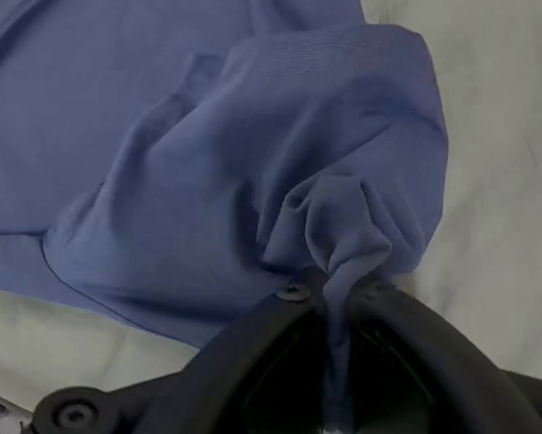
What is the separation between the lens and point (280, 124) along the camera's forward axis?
0.516ft

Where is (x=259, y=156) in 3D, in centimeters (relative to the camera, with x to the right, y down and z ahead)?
(-0.5, -2.7, 16.2)

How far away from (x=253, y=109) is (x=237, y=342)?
0.359 ft

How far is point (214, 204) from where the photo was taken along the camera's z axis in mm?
164

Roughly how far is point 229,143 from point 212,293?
0.220ft

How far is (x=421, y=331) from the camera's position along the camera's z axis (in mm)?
74

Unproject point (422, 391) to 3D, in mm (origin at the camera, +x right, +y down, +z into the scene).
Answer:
(29, 38, 67)

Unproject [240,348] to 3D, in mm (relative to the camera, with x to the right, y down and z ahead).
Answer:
(-7, 29, 77)

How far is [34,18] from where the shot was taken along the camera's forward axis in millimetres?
281

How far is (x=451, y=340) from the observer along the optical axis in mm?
70

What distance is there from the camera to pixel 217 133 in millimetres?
163

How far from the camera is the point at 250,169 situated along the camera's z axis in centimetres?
16.4

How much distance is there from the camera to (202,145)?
0.17 metres

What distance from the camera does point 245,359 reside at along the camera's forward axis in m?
0.07
